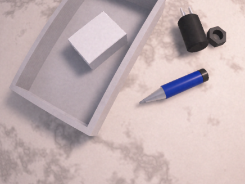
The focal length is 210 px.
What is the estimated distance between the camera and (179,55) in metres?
0.276

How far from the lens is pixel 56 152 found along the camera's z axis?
0.261 metres

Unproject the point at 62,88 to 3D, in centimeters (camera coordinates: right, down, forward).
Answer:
(-8.1, -0.6, 27.4)

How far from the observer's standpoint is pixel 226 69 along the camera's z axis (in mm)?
267

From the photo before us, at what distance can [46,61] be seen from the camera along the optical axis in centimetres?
28.4

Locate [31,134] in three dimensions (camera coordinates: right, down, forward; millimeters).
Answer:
(-127, 57, 268)

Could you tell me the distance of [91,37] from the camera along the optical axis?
0.255 meters

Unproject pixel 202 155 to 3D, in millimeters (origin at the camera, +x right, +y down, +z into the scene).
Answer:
(103, 82, 247)

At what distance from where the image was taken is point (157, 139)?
256 mm

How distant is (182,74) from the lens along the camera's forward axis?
27.0 cm

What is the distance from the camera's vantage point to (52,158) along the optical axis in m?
0.260

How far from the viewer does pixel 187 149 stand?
9.85 inches
